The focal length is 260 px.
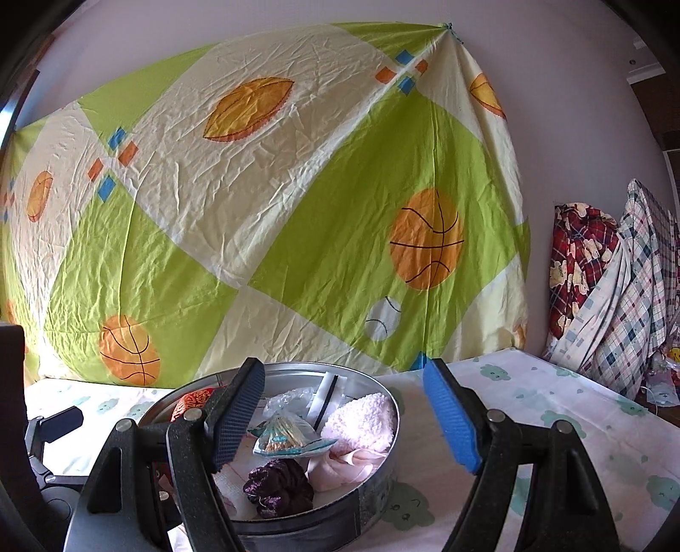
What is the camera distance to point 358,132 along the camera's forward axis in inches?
13.82

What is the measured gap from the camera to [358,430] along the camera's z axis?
0.20m

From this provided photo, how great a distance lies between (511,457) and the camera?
0.162ft

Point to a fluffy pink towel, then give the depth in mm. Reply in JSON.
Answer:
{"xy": [361, 418], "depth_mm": 211}

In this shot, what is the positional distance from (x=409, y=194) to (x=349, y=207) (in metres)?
0.10

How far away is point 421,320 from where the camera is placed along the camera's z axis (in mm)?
423

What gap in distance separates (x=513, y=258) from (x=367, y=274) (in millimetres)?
264

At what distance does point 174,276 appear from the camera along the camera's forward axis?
33.7 centimetres

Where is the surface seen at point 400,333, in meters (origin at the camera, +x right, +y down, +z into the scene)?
(0.096, 0.067, 0.421)

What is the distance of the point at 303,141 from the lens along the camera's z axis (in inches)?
13.68

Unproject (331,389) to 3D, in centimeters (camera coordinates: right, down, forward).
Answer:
(-1.3, 10.9, 28.0)

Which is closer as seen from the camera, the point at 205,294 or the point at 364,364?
the point at 205,294

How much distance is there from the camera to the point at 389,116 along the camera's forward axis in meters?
0.36

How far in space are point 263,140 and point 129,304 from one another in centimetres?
34.1

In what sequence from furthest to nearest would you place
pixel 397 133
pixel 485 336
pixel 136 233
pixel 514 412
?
pixel 485 336, pixel 397 133, pixel 136 233, pixel 514 412

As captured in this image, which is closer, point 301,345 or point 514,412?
point 514,412

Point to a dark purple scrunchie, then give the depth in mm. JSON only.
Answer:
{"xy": [279, 488], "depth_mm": 147}

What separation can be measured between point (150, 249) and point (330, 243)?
0.29m

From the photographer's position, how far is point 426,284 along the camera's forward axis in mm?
414
